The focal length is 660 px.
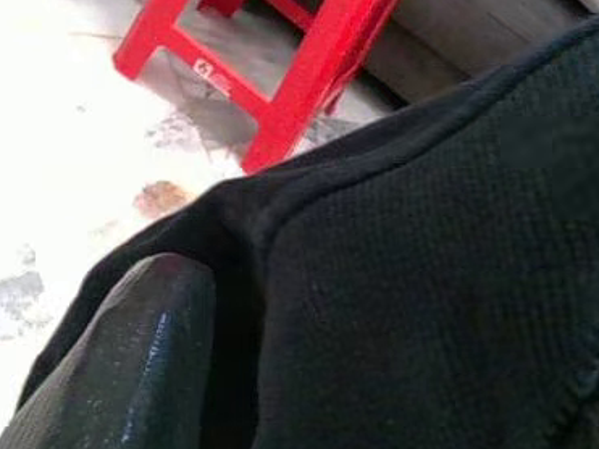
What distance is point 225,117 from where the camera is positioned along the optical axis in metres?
1.07

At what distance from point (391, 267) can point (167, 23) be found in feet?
3.06

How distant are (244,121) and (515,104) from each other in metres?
1.03

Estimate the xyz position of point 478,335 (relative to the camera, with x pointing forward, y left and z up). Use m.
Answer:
(0.070, -0.019, -0.012)

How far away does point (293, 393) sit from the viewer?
8.3cm

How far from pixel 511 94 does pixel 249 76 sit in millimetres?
1100

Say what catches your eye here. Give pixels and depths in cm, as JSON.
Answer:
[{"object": "black cloth", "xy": [454, 309], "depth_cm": 7.2}]

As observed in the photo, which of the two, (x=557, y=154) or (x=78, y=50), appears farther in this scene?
(x=78, y=50)

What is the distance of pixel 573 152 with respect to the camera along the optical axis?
6.7 centimetres

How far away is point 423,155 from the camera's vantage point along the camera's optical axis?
8.0 cm

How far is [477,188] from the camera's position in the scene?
7.3 cm

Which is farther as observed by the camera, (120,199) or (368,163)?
(120,199)

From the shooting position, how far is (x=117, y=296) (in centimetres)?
8.1

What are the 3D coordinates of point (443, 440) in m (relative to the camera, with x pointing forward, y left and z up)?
(0.071, -0.016, -0.024)

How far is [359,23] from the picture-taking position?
2.921ft

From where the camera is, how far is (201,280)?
84 mm

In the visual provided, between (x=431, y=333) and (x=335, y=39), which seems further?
(x=335, y=39)

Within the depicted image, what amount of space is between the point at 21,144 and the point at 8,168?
0.04 metres
